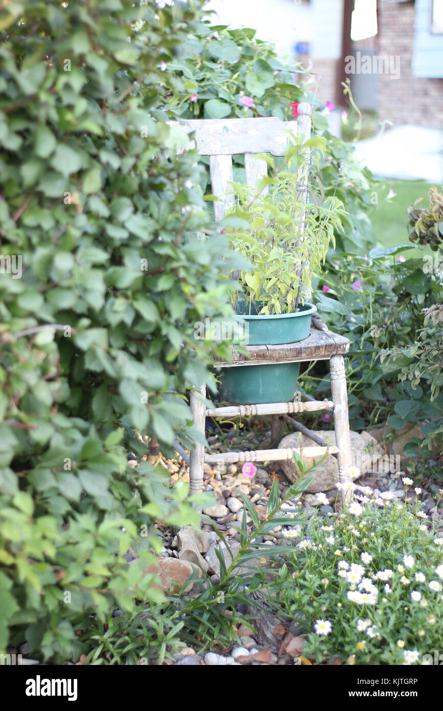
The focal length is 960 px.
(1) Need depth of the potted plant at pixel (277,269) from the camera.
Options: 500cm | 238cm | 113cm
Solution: 238cm
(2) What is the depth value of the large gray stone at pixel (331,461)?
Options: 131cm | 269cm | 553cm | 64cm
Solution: 269cm
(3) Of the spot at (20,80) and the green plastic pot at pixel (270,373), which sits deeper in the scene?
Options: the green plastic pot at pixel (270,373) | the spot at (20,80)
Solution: the green plastic pot at pixel (270,373)
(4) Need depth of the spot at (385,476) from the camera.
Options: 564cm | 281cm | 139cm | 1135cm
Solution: 281cm
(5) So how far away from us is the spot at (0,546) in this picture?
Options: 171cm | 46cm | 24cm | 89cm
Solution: 171cm
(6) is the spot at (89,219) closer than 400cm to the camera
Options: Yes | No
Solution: Yes
